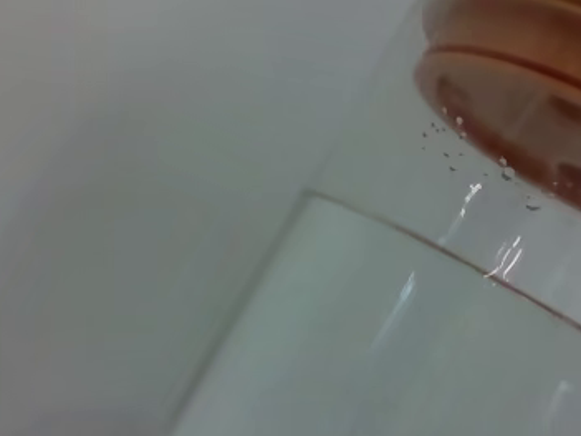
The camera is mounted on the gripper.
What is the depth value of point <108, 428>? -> about 18.7 inches
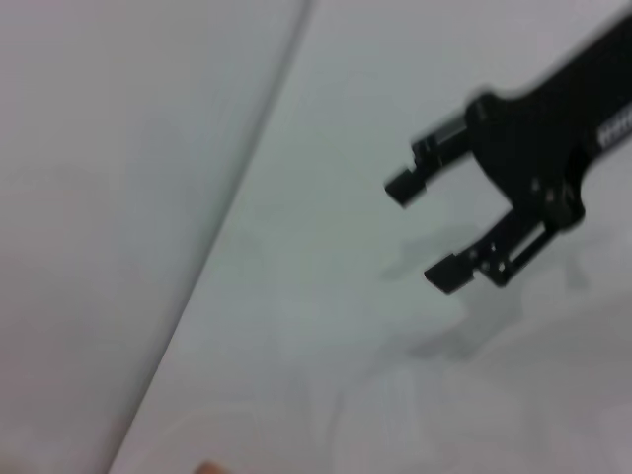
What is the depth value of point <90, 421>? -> about 18.4 inches
